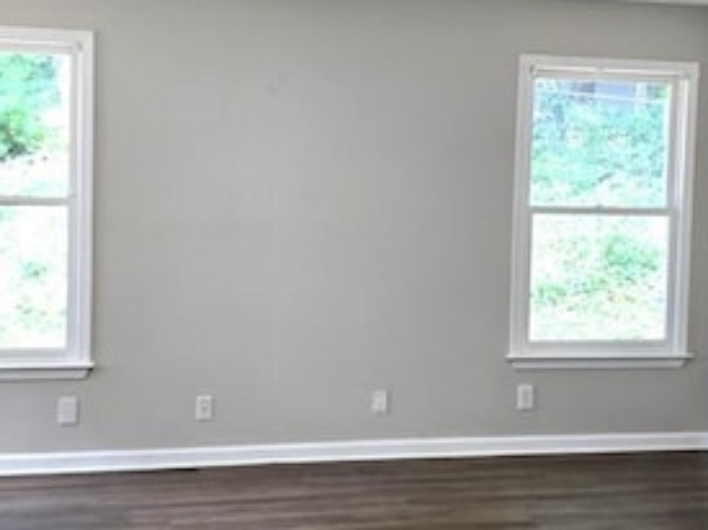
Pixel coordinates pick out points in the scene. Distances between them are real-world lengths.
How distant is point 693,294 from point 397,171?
5.61 feet

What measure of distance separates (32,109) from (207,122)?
778mm

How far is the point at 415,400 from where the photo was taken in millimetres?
5234

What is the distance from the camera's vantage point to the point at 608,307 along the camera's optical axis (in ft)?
17.8

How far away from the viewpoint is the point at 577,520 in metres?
4.35

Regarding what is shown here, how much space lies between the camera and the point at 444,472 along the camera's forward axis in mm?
5017

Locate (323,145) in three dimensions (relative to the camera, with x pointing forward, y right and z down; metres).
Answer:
(4.99, -0.15, -0.57)

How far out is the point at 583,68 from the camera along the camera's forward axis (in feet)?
17.0

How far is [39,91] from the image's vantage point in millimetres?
4732

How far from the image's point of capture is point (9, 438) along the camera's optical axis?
4.83m

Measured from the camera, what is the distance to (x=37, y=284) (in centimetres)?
481

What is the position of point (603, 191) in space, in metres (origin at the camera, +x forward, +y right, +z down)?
(5.33, 1.28, -0.38)

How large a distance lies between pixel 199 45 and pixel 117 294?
1209mm

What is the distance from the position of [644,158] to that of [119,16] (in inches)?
106

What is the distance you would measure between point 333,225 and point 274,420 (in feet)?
3.22

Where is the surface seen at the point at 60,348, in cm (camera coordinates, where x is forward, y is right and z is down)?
(486, -134, 38)

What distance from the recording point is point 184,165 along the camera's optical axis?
486 cm

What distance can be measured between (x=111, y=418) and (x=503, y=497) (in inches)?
71.8
